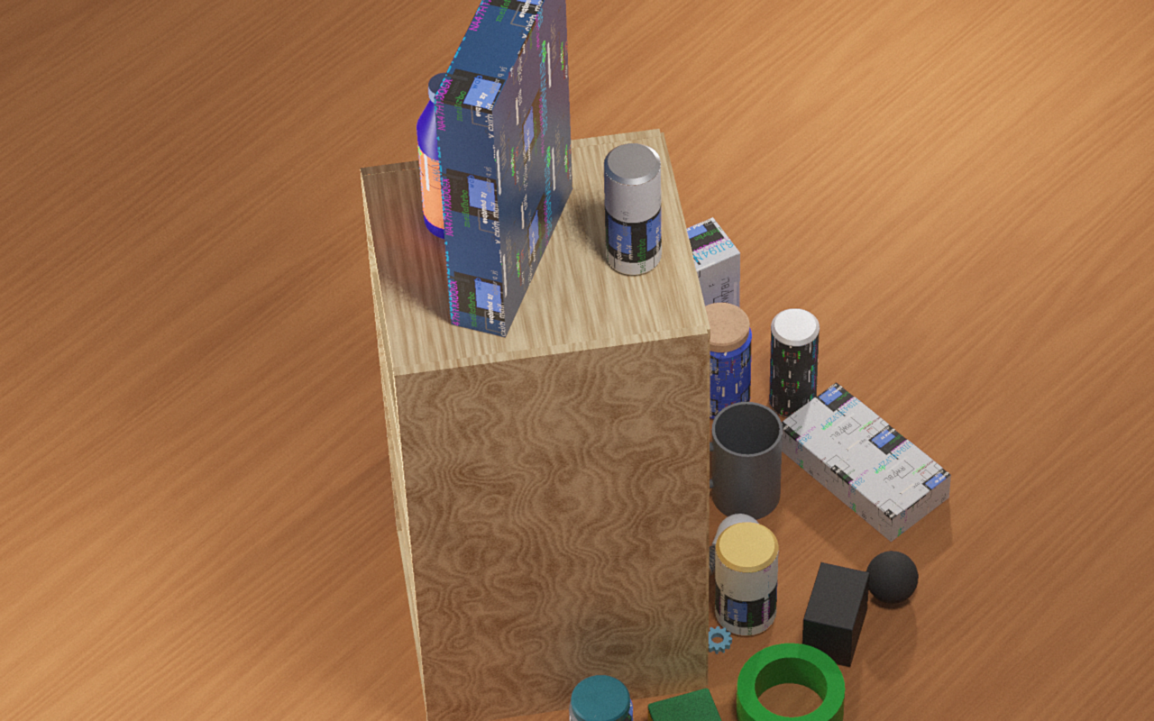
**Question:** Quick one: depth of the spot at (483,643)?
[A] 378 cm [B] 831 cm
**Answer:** A

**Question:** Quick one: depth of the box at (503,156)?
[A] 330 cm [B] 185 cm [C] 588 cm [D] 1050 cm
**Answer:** A

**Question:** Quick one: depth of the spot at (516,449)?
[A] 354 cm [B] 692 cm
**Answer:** A

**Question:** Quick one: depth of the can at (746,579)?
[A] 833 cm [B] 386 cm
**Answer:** B

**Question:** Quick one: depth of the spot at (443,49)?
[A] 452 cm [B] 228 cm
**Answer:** A

